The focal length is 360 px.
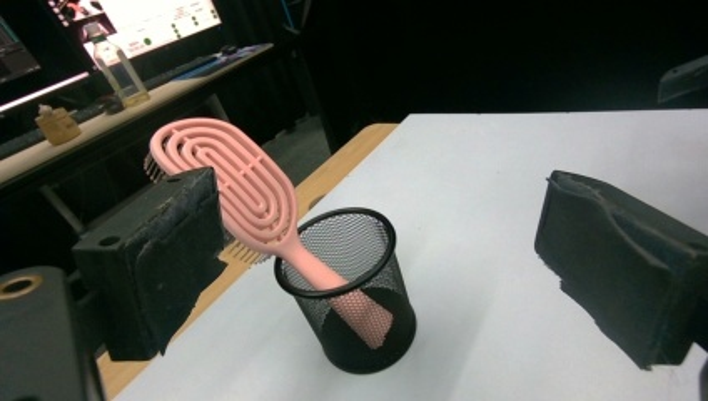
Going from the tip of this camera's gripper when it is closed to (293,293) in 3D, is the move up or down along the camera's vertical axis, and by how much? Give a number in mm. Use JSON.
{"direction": "down", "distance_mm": 58}

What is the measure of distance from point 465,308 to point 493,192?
163mm

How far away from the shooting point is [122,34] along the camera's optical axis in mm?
1377

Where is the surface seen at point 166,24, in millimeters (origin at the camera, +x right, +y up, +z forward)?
(-770, 725, 1477)

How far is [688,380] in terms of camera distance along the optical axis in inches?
8.59

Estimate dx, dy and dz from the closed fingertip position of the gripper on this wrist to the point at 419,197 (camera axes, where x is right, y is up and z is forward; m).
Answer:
(0.072, 0.005, 0.336)

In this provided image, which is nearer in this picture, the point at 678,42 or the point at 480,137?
the point at 480,137

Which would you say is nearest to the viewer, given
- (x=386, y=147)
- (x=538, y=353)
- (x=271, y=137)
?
(x=538, y=353)

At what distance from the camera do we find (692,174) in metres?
0.348

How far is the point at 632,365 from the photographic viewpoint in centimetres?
23.3

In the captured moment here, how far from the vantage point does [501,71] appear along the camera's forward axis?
3.832 feet

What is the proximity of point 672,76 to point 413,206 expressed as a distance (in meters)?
0.257

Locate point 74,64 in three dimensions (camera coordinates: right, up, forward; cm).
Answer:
(-100.1, 48.9, 128.7)

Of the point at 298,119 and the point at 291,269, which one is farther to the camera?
the point at 298,119

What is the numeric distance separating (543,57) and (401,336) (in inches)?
42.69

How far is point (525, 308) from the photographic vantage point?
0.287 m

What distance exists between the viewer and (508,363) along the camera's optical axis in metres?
0.256

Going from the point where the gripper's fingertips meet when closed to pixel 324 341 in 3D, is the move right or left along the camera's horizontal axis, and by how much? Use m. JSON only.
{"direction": "left", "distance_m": 0.032}

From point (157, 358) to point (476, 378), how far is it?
0.303 meters

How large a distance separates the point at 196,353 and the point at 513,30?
1.166 metres

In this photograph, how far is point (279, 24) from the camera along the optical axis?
2.226 meters

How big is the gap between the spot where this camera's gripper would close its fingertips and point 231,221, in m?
0.162

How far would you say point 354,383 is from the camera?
27.8cm

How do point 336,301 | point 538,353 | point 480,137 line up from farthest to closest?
point 480,137 → point 538,353 → point 336,301

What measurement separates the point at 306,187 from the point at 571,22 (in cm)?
90.2

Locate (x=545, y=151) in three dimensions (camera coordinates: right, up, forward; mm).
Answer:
(237, 62, 448)
